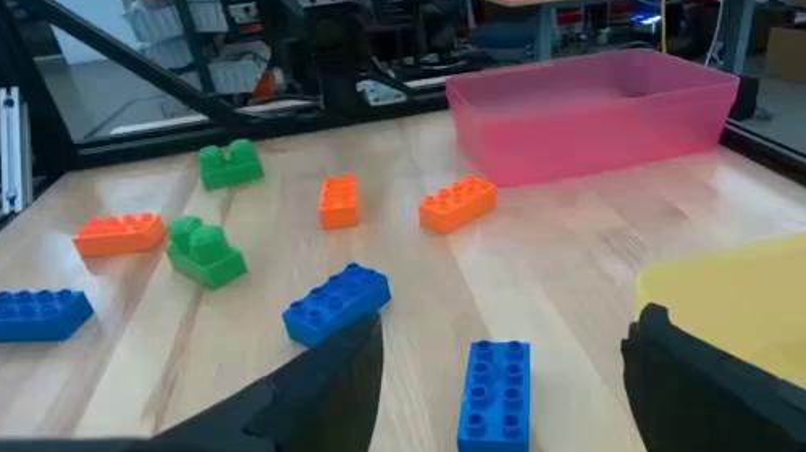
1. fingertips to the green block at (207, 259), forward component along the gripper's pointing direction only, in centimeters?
Something like 24.9 cm.
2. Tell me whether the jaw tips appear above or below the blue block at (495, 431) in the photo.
The jaw tips appear above the blue block at (495, 431) in the photo.
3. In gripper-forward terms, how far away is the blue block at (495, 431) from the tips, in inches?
Around 3.5 in forward.
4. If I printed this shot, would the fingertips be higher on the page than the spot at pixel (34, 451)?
Yes.
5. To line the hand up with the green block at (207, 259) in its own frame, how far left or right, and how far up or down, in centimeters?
The sideways and vertical offset from the gripper's axis to the green block at (207, 259) is 18.4 cm left and 8.6 cm down.
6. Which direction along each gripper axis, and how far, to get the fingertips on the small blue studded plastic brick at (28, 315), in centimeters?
Move the gripper 28.6 cm left, 10.7 cm down and 20.3 cm forward.
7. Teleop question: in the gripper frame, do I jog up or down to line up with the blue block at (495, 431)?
In the gripper's frame, pointing straight at the blue block at (495, 431) requires the gripper to move down.
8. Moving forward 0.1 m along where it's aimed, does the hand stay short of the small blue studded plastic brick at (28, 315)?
Yes
